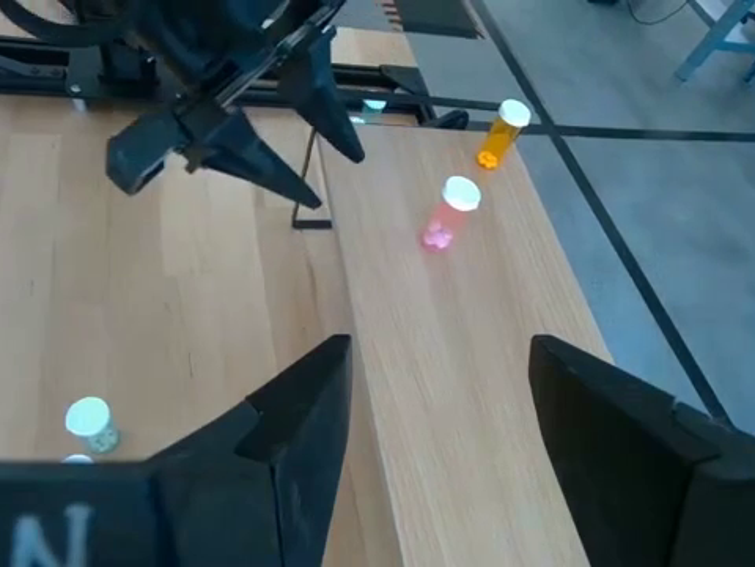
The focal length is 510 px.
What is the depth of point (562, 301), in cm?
40.7
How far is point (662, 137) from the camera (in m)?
2.565
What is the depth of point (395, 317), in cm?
35.7
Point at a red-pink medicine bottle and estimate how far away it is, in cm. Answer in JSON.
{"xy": [461, 194], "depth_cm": 35.9}
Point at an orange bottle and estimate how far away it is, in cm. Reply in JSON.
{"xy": [513, 112], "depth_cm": 43.1}
